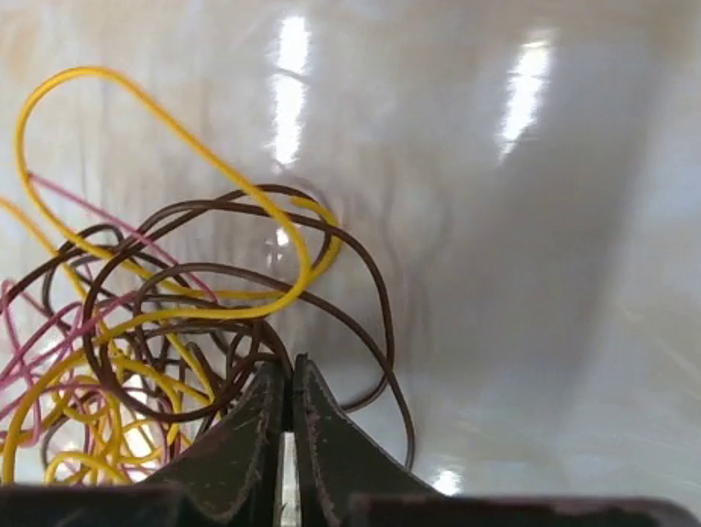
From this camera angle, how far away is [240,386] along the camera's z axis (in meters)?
0.153

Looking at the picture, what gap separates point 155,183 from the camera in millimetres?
159

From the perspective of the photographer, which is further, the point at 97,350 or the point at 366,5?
the point at 97,350

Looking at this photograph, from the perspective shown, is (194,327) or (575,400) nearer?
(575,400)

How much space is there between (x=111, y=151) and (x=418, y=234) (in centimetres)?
9.0

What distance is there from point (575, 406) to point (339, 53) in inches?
3.52

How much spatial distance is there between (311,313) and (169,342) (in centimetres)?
4.2

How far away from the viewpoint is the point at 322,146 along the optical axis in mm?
135

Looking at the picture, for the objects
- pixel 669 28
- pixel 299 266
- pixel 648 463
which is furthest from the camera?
pixel 299 266

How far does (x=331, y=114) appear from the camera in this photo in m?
0.132

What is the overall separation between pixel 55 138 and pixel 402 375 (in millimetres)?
121

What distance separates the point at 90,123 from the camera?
0.163 meters

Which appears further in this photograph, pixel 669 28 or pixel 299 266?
pixel 299 266

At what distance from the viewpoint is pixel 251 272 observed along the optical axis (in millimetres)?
146

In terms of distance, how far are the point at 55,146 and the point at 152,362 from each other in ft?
0.234

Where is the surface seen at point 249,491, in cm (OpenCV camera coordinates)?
(-1.2, 2.8, 7.1)

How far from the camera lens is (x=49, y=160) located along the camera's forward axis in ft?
0.570

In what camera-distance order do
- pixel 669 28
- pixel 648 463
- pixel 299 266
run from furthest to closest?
1. pixel 299 266
2. pixel 648 463
3. pixel 669 28

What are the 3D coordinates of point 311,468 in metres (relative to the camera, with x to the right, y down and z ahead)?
(-0.005, 0.029, 0.081)

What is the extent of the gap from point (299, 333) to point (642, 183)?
8.4 cm

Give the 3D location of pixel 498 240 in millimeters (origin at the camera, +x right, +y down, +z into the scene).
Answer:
(30, -5, 124)

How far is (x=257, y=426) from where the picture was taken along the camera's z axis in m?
0.097

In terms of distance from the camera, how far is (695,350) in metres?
0.115
